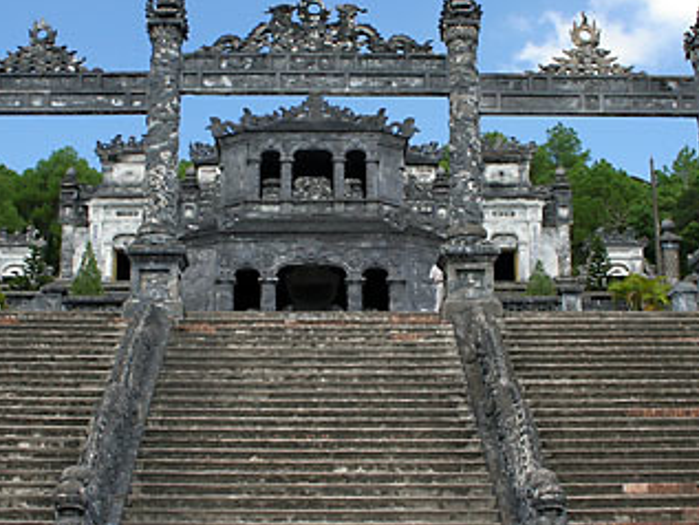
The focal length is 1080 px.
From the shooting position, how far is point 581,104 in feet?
69.0

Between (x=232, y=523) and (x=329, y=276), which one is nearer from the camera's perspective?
(x=232, y=523)

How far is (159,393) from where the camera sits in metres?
14.4

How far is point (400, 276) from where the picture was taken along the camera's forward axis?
31392 millimetres

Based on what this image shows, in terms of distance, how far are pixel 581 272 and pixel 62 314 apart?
29.6 meters

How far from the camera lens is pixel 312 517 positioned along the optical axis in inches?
459

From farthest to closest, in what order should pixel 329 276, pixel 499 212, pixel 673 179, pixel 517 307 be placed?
pixel 673 179 → pixel 499 212 → pixel 329 276 → pixel 517 307

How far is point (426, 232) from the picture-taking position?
32.0 metres

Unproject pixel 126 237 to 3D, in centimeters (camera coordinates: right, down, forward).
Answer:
(-817, -94, 3938)

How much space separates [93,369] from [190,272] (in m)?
17.1

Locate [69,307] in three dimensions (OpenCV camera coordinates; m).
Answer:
(-6.66, 1.07, 25.55)

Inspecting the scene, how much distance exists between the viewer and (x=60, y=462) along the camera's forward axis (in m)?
12.5

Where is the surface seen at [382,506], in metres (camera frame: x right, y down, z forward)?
(0.35, 2.65, 11.93)

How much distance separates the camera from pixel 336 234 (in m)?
31.4

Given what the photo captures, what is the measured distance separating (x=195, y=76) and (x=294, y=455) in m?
10.4

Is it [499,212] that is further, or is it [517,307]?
[499,212]

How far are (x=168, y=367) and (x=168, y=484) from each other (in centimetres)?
346

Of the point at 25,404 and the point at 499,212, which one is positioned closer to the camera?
the point at 25,404

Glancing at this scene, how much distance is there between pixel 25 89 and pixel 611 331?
39.7 feet

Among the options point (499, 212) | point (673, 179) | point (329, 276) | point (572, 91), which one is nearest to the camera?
point (572, 91)

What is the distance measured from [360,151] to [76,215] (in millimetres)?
12368

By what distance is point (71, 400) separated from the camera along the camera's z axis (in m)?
13.9

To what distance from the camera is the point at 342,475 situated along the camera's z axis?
12442 mm
